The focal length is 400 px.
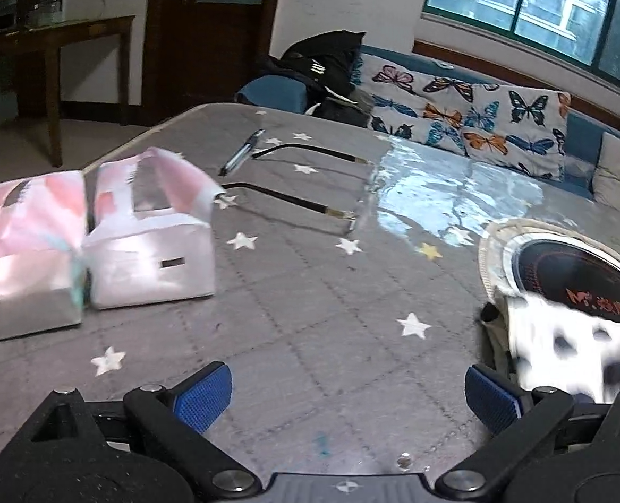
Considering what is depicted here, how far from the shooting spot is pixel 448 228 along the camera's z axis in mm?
400

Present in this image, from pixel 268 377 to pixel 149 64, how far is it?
2.65 metres

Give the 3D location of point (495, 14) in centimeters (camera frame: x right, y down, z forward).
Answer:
(127.4, -173.9, 224.1)

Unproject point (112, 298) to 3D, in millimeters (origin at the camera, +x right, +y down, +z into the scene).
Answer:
(-131, 29, 238)

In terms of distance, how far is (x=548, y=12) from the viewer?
2108 millimetres

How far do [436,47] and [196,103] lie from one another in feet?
5.17

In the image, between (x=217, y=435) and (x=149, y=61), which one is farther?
(x=149, y=61)

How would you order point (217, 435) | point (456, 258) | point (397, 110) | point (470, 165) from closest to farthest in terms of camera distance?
point (217, 435) < point (456, 258) < point (470, 165) < point (397, 110)

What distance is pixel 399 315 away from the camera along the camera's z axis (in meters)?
0.28

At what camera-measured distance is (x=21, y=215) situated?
202 millimetres

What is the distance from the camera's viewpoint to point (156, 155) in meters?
0.28

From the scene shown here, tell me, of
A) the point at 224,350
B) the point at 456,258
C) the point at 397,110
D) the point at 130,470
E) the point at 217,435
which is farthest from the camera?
the point at 397,110

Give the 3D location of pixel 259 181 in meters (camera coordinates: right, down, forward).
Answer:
(-0.055, -0.076, 0.423)

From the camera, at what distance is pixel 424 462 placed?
0.18 m

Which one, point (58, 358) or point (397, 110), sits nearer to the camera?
point (58, 358)

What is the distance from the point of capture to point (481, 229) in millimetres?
413

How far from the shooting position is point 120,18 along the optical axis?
1987 mm

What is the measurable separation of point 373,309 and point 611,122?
264.4cm

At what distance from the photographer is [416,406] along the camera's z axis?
0.21 meters

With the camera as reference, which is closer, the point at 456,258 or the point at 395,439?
the point at 395,439

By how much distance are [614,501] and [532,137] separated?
6.916 ft

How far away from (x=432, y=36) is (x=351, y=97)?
1176mm

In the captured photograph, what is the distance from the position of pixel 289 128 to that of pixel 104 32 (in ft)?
6.99
